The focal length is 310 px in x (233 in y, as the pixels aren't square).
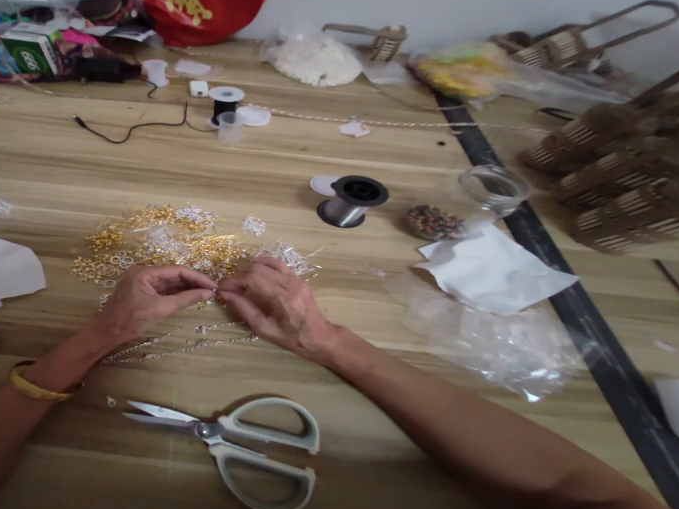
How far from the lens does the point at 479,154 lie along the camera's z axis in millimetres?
644

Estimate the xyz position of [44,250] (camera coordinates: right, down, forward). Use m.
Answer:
(-0.335, -0.002, 0.271)

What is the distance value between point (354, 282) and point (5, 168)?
20.86 inches

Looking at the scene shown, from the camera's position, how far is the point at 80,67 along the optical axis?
0.415 meters

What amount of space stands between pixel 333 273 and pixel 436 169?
329 mm

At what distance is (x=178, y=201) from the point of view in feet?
1.245

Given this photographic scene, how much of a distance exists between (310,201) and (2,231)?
16.51 inches

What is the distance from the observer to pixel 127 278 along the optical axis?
0.236 metres

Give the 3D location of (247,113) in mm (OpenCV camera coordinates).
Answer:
(-154, -336, 526)

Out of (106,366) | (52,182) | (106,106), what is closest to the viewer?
(106,366)

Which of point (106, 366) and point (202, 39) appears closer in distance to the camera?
point (106, 366)

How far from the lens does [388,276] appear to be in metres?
0.436

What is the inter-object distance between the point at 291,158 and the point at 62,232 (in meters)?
0.377

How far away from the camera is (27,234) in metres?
0.273

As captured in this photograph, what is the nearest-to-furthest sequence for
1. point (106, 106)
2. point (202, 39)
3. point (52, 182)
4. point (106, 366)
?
point (106, 366), point (52, 182), point (106, 106), point (202, 39)

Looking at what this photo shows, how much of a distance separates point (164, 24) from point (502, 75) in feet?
2.318

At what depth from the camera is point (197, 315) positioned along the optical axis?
30.9cm

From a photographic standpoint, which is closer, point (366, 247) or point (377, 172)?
point (366, 247)

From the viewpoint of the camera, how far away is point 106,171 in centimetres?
36.5

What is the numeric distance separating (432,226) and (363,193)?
109 mm

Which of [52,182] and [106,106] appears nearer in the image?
[52,182]

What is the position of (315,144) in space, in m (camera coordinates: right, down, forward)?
(-0.039, -0.251, 0.547)

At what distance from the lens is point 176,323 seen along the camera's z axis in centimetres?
29.6
